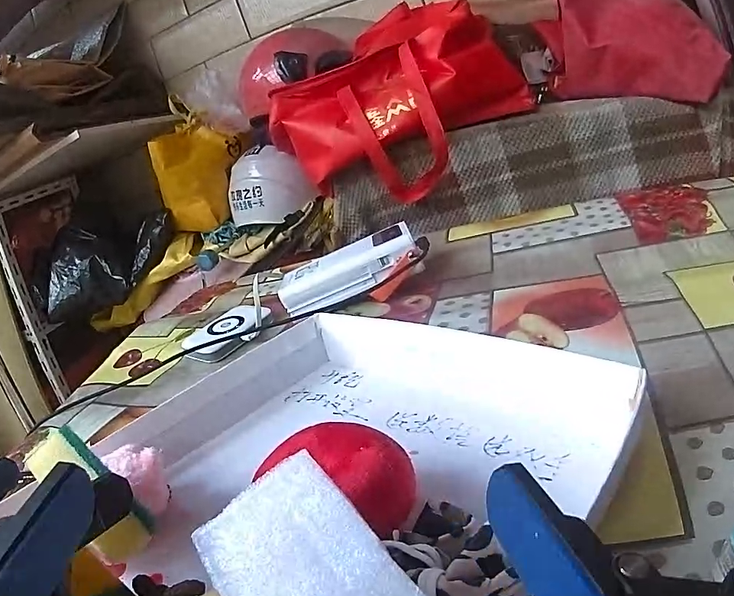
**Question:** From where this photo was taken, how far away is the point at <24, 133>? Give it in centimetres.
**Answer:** 63.0 centimetres

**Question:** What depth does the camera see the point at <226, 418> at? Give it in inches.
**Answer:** 12.2 inches

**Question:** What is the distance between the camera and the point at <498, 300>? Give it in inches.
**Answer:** 15.7 inches

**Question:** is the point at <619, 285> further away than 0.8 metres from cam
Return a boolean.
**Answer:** False

